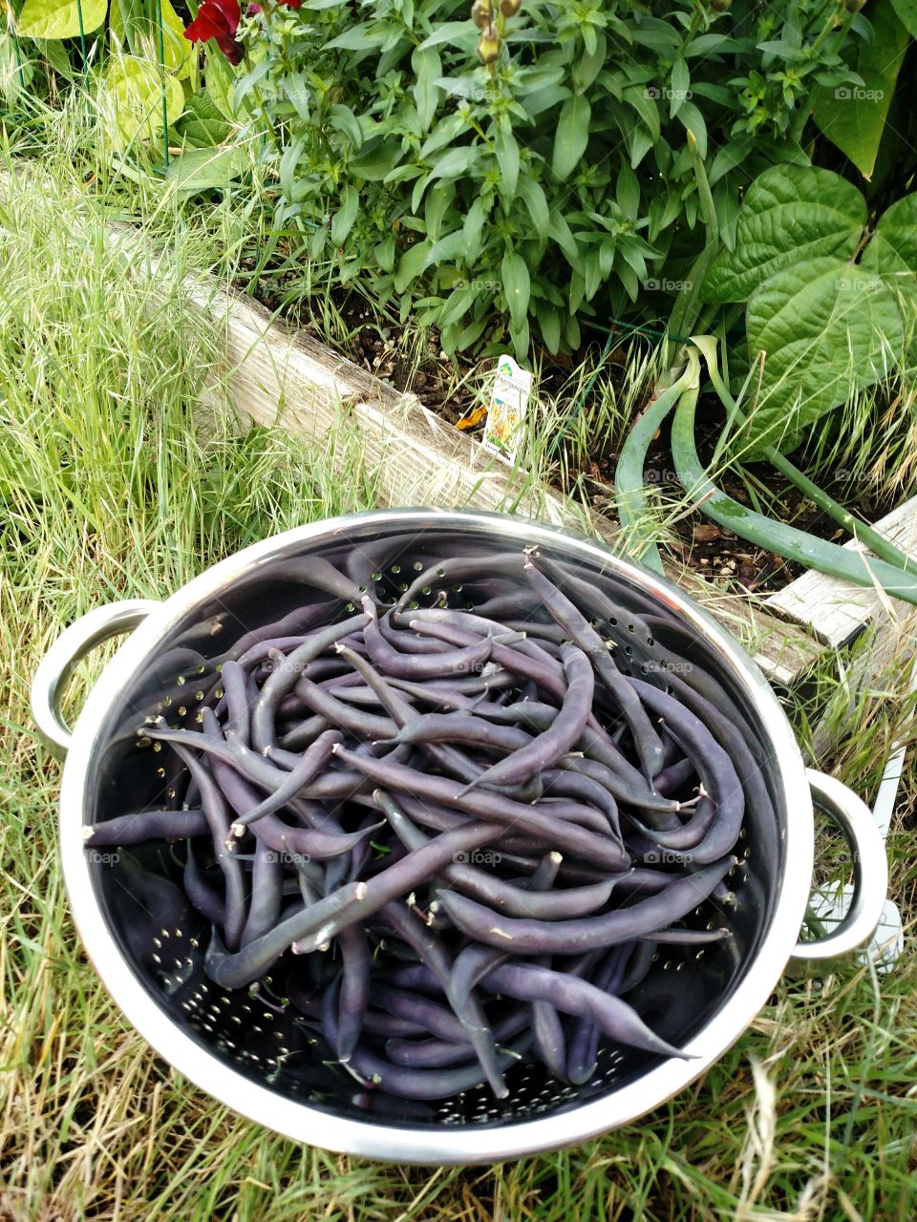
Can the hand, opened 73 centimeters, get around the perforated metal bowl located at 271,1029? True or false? true
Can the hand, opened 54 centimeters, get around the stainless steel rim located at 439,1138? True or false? true
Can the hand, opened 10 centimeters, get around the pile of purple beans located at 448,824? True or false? false
